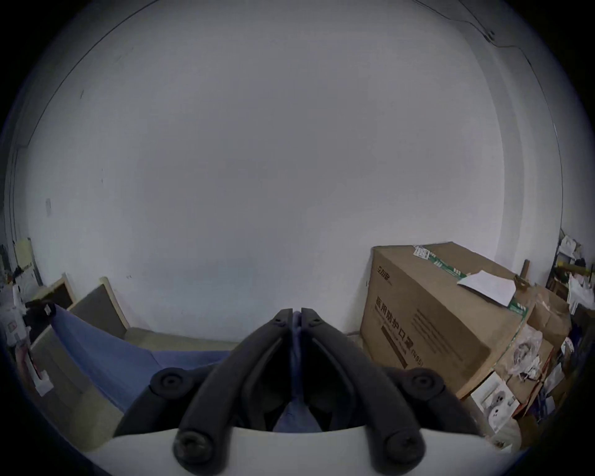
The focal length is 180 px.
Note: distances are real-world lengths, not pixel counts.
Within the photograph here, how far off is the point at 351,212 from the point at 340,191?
9.4 cm

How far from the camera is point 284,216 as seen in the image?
63.7 centimetres

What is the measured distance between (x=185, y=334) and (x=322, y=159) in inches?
44.13

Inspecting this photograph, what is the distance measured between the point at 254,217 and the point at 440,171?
86.9 cm

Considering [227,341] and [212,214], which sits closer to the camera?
[212,214]

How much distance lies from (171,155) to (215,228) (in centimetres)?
35.6

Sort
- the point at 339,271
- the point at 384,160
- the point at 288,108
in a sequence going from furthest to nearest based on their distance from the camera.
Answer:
1. the point at 339,271
2. the point at 384,160
3. the point at 288,108

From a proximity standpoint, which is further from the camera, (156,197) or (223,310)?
(223,310)

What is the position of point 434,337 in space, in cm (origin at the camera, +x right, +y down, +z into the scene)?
(36.4, 26.1, 32.2)

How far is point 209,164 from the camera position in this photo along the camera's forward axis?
56.0 centimetres

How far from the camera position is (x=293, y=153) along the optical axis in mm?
574

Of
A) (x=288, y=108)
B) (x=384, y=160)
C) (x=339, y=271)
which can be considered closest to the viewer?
(x=288, y=108)

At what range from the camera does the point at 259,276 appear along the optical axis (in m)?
0.699

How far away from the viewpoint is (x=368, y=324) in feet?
2.487

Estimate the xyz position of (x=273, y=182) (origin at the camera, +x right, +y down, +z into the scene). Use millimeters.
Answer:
(-84, -197, 599)

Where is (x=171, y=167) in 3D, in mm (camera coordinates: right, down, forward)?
(-499, -280, 543)

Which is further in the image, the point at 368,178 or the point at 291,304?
the point at 291,304

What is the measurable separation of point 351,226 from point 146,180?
0.890 m

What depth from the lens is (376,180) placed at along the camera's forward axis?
620 millimetres

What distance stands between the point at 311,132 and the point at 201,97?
1.540 ft

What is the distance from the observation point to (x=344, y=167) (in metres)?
0.600

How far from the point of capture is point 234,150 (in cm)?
55.4

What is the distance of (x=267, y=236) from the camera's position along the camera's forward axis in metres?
0.655
